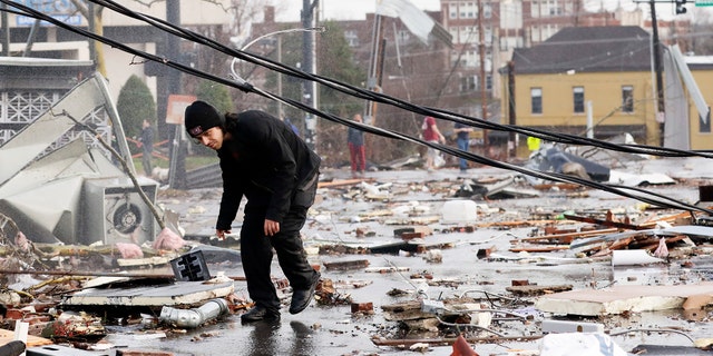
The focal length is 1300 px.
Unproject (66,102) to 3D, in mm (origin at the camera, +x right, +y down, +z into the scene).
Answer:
(-3260, -845, 14547)

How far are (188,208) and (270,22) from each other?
834cm

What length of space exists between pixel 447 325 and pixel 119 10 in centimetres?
286

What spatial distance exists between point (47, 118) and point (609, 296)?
25.4ft

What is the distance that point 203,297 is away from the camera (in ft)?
29.7

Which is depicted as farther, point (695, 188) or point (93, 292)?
point (695, 188)

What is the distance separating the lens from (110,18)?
19.6 m

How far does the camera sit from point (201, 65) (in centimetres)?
2327

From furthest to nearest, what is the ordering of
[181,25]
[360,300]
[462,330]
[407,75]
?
[407,75] > [181,25] > [360,300] > [462,330]

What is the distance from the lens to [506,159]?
54281 millimetres

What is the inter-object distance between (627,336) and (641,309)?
113cm

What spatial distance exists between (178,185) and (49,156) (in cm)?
898

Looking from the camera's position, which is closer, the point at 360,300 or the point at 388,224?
the point at 360,300

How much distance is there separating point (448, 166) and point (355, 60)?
511 inches

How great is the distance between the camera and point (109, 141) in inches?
611

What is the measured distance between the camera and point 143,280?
9.80m

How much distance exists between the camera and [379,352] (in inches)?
287

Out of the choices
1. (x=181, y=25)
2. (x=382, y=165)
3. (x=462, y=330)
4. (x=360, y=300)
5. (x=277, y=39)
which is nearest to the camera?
(x=462, y=330)

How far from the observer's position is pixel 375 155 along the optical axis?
49562mm

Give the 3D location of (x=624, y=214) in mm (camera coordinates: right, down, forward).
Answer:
(3857, 521, 18641)

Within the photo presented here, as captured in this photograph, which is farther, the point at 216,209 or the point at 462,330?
the point at 216,209

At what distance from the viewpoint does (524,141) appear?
7806 cm

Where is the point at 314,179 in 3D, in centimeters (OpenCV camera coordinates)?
(-29, 1, 900)
